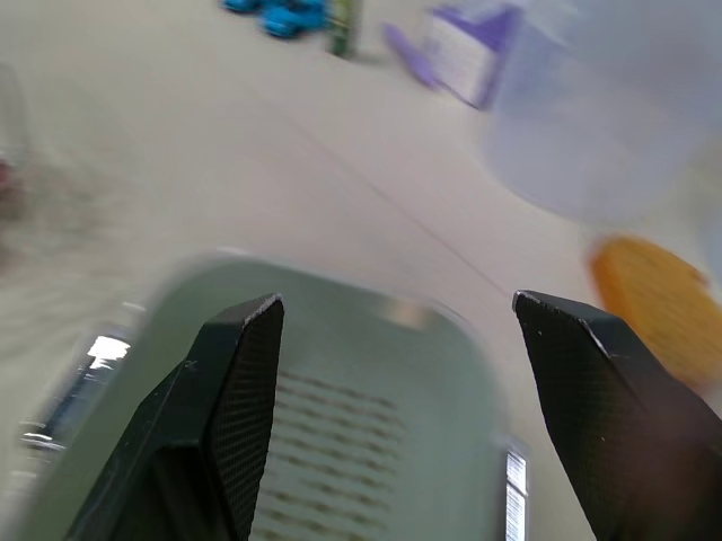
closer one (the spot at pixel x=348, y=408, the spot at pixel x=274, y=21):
The spot at pixel x=348, y=408
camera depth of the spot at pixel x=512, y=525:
5.5 inches
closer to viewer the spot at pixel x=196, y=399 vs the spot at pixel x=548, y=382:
The spot at pixel x=196, y=399
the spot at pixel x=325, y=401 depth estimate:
8.4 inches
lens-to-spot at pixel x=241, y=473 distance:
2.7 inches
